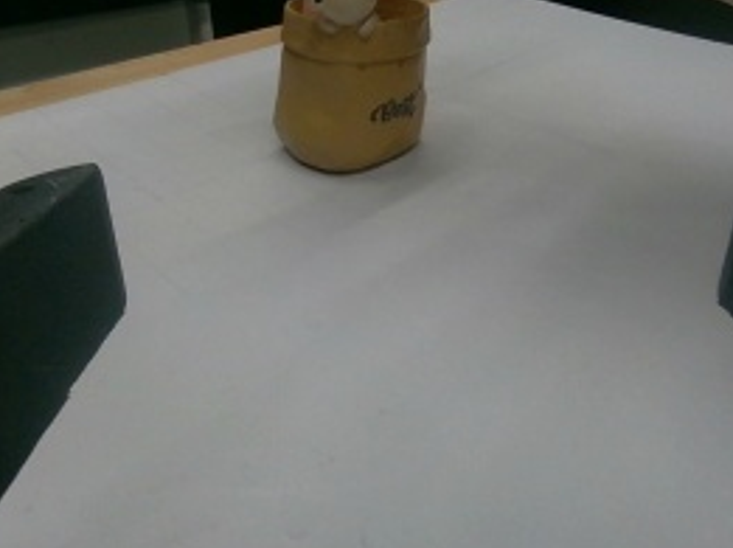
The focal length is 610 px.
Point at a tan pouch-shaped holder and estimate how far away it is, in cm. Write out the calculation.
Location: (352, 102)
Edges: (283, 78), (423, 84)
Span in the image = sqrt((423 - 283)^2 + (84 - 78)^2) = 140 px
Physical span: about 7.3 cm
Distance from the camera = focal length * physical span / span in the image = 610 * 7.3 / 140 = 31.8 cm
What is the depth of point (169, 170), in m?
0.323
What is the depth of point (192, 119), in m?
0.376
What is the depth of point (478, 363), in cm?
21.5
